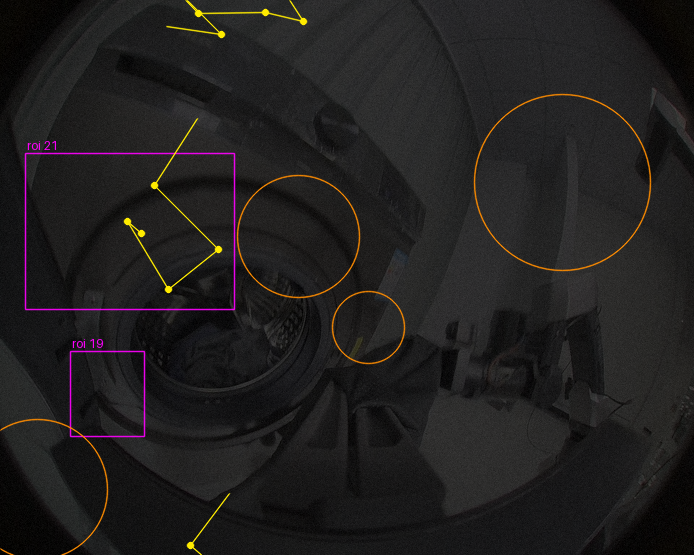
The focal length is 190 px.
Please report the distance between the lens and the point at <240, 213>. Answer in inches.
7.1
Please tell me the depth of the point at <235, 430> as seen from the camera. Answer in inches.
10.2
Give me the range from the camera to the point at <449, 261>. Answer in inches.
90.0
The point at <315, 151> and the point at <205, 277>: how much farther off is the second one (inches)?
8.7
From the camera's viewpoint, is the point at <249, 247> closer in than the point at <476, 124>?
Yes.
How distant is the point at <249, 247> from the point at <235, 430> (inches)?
13.6
